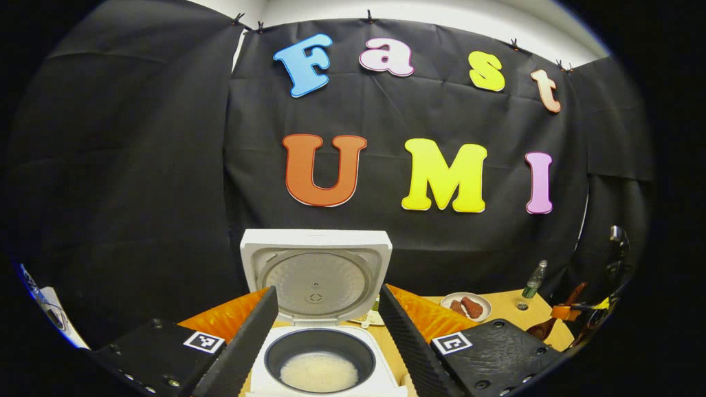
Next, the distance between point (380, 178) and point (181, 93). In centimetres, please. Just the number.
84.3
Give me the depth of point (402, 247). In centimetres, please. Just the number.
80.6
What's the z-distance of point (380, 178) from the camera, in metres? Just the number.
0.810
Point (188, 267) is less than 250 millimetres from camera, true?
nope
